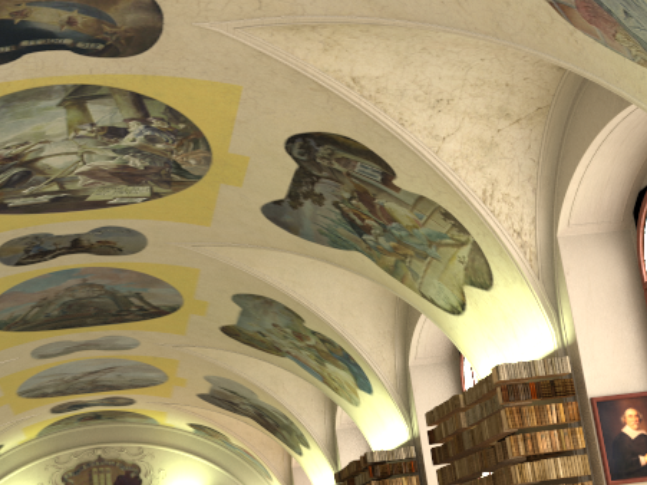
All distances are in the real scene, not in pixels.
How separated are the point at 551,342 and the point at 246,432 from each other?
2257 cm

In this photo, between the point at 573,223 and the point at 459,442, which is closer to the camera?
the point at 573,223

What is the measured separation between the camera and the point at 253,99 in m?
14.7

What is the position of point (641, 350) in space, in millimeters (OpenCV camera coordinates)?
(3634, 1249, 14830)

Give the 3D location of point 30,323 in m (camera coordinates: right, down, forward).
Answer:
(-5.79, 1.60, 24.78)

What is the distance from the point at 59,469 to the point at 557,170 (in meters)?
27.0

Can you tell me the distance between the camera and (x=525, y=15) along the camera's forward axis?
36.9 ft

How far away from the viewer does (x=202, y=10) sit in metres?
12.8

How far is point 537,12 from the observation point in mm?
11115

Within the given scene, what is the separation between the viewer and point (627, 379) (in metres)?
14.7

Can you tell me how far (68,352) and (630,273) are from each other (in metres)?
16.2

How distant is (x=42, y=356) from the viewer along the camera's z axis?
27.9 meters

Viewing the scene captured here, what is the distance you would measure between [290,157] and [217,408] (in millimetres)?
18907

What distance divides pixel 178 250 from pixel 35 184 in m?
3.98

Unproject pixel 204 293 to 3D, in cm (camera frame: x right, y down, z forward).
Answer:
(-219, 94, 2325)

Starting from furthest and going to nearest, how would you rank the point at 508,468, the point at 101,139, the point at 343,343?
the point at 343,343 > the point at 101,139 > the point at 508,468

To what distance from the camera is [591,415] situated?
47.6 ft

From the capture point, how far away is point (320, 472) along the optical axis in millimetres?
31544

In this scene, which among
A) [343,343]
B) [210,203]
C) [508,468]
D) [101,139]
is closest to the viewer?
[508,468]

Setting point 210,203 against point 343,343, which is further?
point 343,343

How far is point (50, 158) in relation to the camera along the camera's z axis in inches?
649

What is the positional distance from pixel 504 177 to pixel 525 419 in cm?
278
